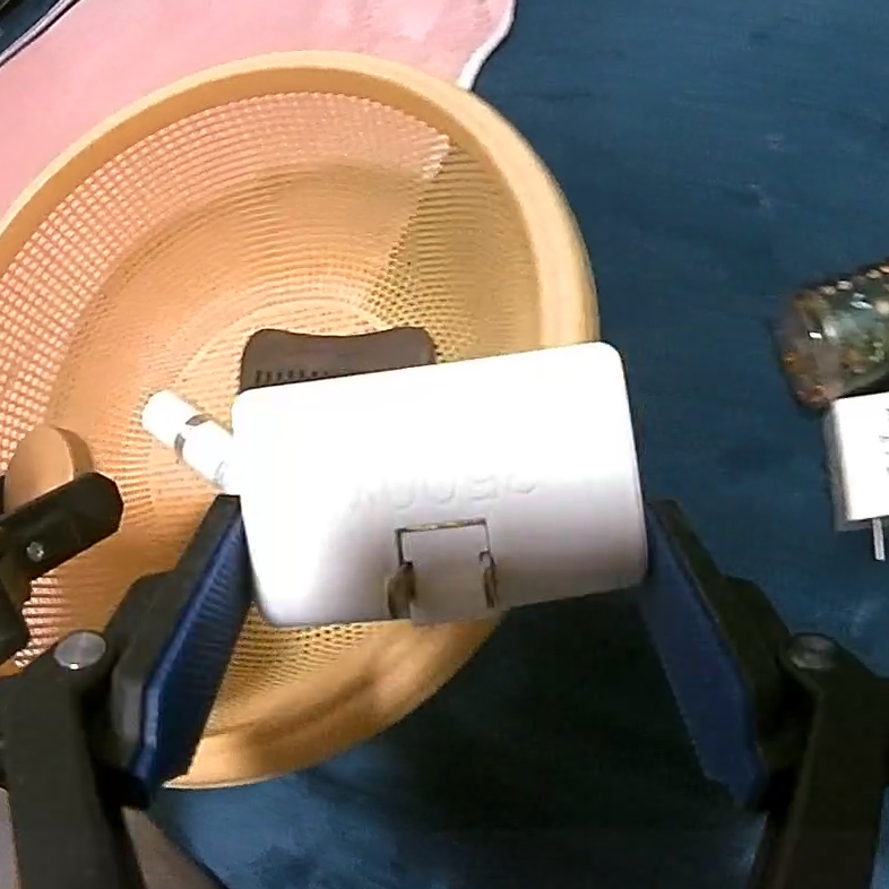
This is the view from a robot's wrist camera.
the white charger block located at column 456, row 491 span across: 41 millimetres
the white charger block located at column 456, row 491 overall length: 63 millimetres
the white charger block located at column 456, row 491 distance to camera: 106 millimetres
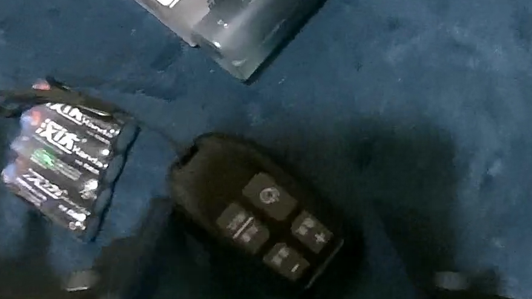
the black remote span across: 34 millimetres
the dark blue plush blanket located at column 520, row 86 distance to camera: 120 millimetres
